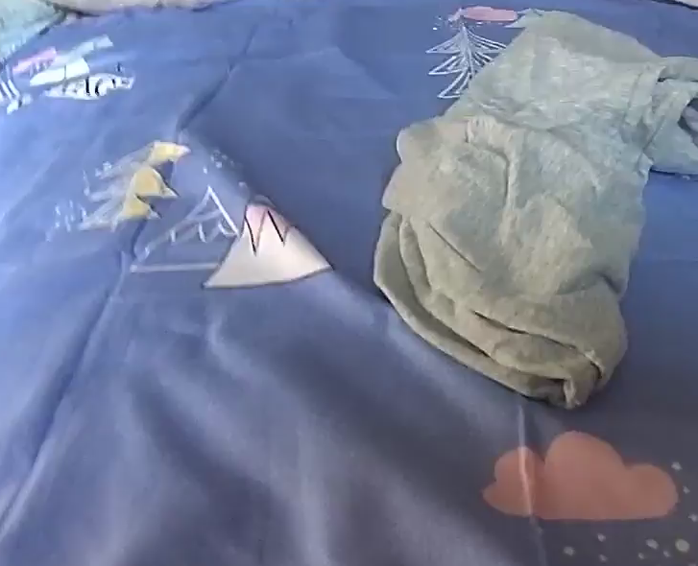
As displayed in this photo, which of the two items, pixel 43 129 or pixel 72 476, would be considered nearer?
pixel 72 476

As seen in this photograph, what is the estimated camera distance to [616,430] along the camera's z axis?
29.3 centimetres

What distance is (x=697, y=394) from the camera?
0.986ft

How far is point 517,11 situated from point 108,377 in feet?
1.830

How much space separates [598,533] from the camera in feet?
0.835

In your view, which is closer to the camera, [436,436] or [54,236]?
[436,436]

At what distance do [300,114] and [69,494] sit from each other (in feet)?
1.192

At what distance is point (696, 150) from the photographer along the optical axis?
43.5 cm

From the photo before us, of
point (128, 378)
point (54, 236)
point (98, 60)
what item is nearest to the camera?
point (128, 378)

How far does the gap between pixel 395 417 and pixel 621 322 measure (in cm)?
12.2

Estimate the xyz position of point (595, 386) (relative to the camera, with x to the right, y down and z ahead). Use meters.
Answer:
(0.112, 0.045, 0.311)

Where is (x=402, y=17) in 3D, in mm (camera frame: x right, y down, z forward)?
(49, -286, 733)

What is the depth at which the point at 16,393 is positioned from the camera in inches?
15.23

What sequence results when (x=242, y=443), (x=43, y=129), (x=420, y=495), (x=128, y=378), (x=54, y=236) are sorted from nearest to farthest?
1. (x=420, y=495)
2. (x=242, y=443)
3. (x=128, y=378)
4. (x=54, y=236)
5. (x=43, y=129)

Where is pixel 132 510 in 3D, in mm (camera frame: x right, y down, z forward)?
(-101, 100, 307)

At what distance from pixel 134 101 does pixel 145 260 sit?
0.286 m

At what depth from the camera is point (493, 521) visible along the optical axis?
0.874 feet

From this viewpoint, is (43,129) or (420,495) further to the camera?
(43,129)

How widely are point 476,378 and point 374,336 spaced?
6.0cm

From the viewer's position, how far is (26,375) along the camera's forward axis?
39.8cm

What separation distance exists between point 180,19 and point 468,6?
14.40 inches

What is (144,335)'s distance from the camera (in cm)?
40.2

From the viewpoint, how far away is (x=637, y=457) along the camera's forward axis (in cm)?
28.0
